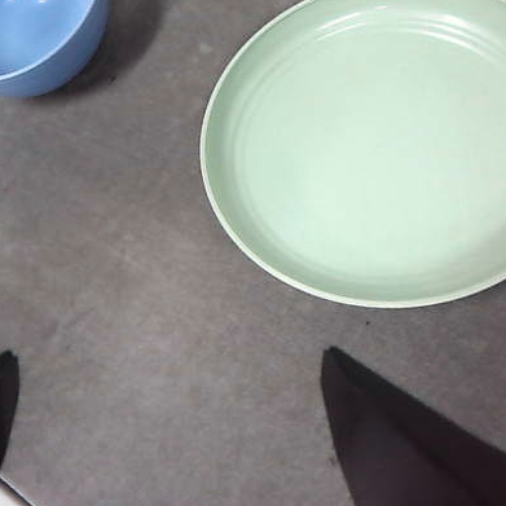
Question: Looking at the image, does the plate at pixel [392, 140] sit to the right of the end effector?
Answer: Yes

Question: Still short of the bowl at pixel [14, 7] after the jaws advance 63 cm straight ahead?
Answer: No

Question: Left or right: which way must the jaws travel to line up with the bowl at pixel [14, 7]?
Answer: left

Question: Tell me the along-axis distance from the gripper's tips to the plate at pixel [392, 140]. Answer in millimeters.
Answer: 229

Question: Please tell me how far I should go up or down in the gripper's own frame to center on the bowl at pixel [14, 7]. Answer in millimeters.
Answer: up by 68

